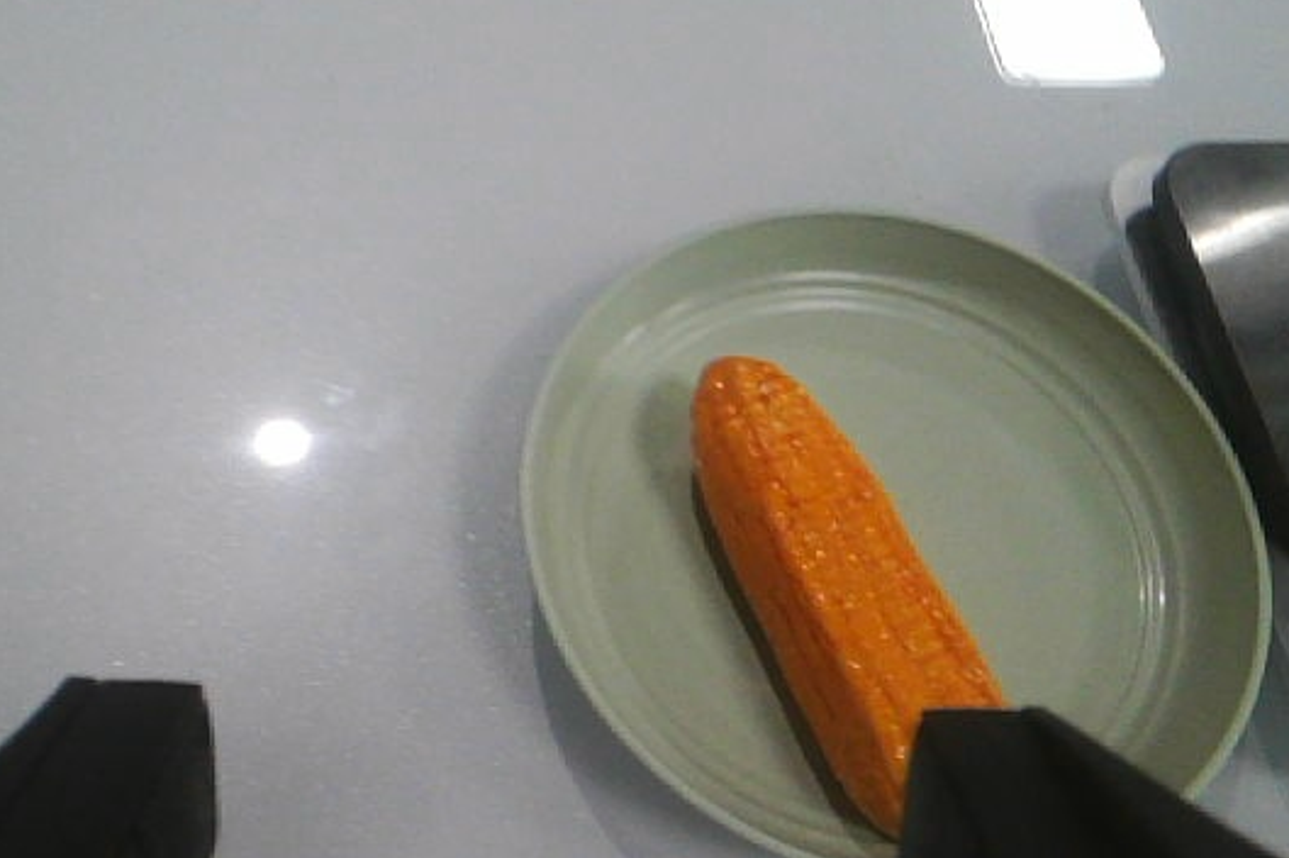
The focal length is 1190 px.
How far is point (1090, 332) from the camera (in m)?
0.352
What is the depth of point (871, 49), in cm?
43.8
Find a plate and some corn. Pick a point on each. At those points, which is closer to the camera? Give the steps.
Plate: pixel (1063, 476), depth ≈ 34.8 cm
Corn: pixel (873, 647), depth ≈ 27.9 cm
Depths: 27.9 < 34.8
Closer: corn
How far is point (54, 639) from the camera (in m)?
0.307
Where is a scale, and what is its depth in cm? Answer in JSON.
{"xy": [1236, 232], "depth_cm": 35.6}
